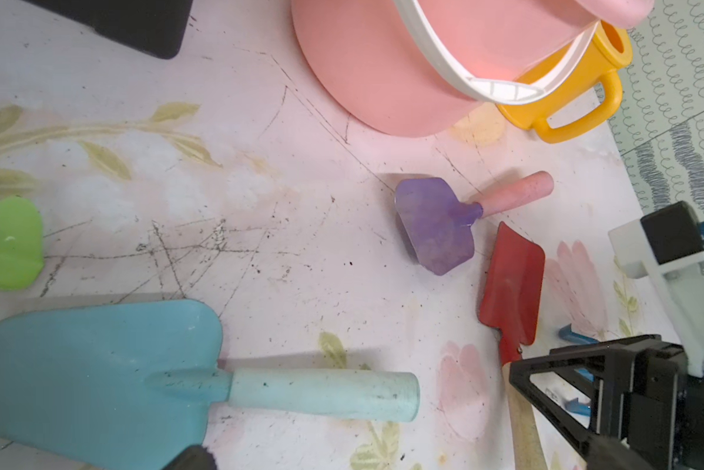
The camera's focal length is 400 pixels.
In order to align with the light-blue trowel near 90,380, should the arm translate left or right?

Left.

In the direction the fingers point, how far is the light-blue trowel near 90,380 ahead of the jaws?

Roughly 6.2 cm.

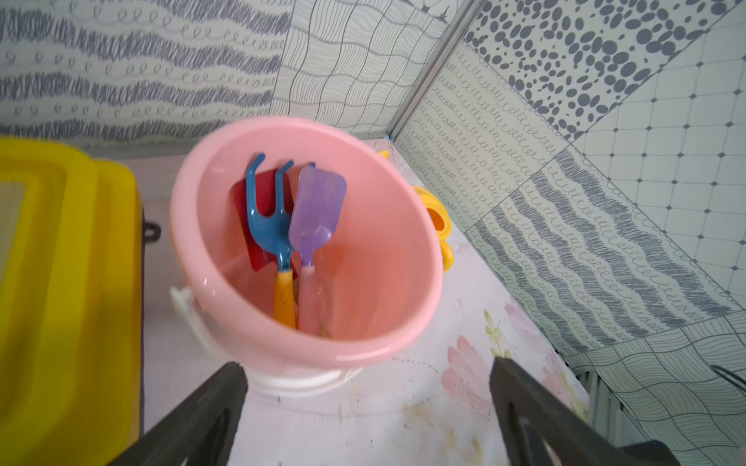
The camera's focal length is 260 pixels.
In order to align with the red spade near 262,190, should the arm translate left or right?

Left.

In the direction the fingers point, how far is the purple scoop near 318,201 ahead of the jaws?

Roughly 19.9 cm.

